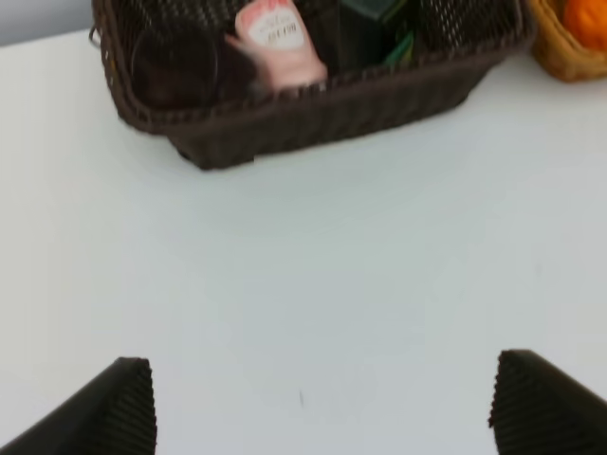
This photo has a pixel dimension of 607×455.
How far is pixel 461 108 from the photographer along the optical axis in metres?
0.50

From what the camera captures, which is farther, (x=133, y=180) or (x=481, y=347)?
(x=133, y=180)

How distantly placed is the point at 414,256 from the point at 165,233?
19.6 cm

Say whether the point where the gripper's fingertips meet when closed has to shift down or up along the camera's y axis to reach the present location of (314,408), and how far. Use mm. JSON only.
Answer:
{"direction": "down", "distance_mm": 92}

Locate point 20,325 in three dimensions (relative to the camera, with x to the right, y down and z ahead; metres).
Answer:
(-0.210, 0.068, 0.423)

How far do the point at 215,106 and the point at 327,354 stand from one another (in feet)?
0.62

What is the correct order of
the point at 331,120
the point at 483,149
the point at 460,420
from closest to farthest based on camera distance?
the point at 460,420
the point at 331,120
the point at 483,149

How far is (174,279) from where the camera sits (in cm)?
43.8

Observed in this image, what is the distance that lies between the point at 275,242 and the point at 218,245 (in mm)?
44

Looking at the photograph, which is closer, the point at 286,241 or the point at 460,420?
the point at 460,420

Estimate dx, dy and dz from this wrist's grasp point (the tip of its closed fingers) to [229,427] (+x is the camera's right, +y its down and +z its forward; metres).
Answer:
(-0.057, 0.103, 0.271)

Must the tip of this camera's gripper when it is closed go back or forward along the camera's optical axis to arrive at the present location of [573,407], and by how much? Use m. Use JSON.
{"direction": "back", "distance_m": 0.031}

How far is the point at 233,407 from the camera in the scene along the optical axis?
400mm

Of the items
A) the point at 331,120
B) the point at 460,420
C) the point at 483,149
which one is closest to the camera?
the point at 460,420

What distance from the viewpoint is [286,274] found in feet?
1.44

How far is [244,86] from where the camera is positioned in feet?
1.50

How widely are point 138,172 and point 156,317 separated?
125 mm

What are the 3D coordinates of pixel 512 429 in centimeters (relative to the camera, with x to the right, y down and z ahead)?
(4.0, 3.9, 11.3)

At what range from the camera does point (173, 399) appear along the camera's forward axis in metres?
0.40

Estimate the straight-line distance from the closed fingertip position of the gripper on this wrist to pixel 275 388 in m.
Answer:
0.29

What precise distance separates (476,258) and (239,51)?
25.2 cm

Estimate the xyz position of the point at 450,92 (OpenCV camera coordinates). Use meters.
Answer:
(0.110, -0.108, 0.449)

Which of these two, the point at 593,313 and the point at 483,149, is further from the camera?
the point at 483,149

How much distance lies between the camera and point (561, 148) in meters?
0.48

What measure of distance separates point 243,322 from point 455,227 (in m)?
0.18

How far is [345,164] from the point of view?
18.83 inches

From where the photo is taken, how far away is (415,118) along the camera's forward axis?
481 millimetres
